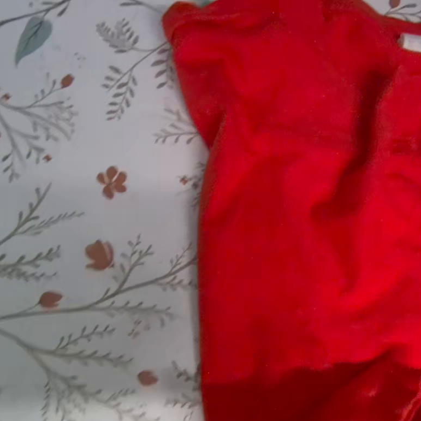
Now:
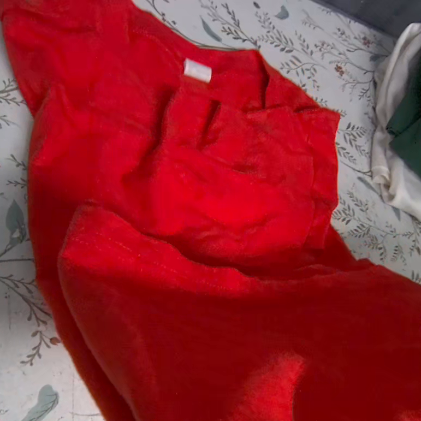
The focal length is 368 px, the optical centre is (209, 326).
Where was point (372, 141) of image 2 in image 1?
out of view
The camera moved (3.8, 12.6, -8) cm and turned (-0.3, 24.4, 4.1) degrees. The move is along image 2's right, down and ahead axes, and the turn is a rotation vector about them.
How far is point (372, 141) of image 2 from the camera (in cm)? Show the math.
In image 1: out of view, so can't triangulate
Depth by eye: about 45.3 cm
